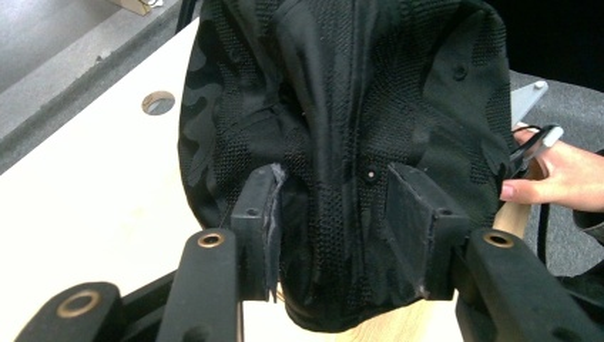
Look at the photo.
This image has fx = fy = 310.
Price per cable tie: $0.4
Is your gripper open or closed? Your gripper is open, with its jaws apart.
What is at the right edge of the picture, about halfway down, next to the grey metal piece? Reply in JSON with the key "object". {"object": "a person's hand"}
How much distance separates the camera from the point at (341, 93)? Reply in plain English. Approximately 10.5 cm.
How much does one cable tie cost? One cable tie costs $0.4.
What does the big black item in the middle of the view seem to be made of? It seems to be made of fabric with mesh panels.
